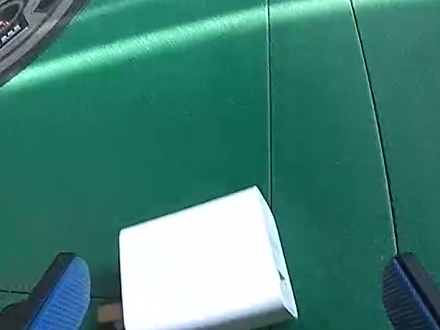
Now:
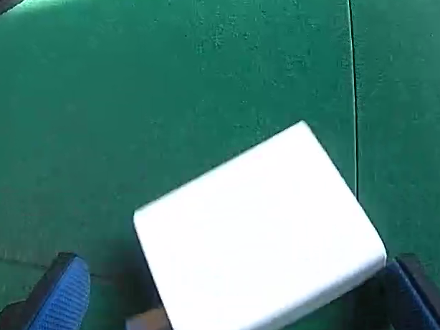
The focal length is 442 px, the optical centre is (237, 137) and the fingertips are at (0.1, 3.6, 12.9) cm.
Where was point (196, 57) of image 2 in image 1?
[153, 123]
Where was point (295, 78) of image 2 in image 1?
[231, 135]
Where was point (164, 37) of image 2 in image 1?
[127, 108]
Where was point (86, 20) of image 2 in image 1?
[63, 96]
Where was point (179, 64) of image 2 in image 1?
[139, 130]
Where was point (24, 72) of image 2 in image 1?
[16, 143]
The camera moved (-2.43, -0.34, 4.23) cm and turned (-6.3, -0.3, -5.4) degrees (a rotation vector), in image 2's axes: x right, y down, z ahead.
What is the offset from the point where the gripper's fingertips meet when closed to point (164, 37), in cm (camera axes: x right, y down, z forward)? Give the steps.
Same point in image 1: (127, 108)
Lens distortion: small
With the camera's turn undone = (127, 108) rotated by (6.3, 0.3, 5.4) degrees = (133, 48)
Parallax in x = 133 − 164 = -31 px
Pixels from centre = 133 − 237 = -104 px
Depth = (focal length × move right − pixels from centre × move ahead) ÷ parallax = (442 × (-2.43) − (-104) × 4.23) ÷ (-31) = (-1074.06 − (-439.92)) ÷ (-31) = -634.14 ÷ (-31) = 20.5 cm
Right of the camera = (x − centre x) × depth ÷ focal length = (164 − 237) × 20.5 ÷ 442 = -3.4 cm
Down from the camera = (y − centre y) × depth ÷ focal length = (37 − 137) × 20.5 ÷ 442 = -4.6 cm
From the fingertips = (right, down, depth) − fingertips = (-3.4, -4.6, 20.5) − (0.1, 3.6, 12.9) = (-3.5, -8.2, 7.6) cm
If I closed now, would that point be between the fingertips? no
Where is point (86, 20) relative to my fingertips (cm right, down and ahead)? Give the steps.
Same point in image 1: (63, 96)
Lens distortion: too large to triangulate
Estimated depth ≈ 22.0 cm
Right of the camera ≈ -8.1 cm
Down from the camera ≈ -6.2 cm
From the fingertips = (right, down, depth) − fingertips = (-8.1, -6.2, 22.0) − (0.1, 3.6, 12.9) = (-8.2, -9.8, 9.1) cm
If I closed now, would that point be between the fingertips? no
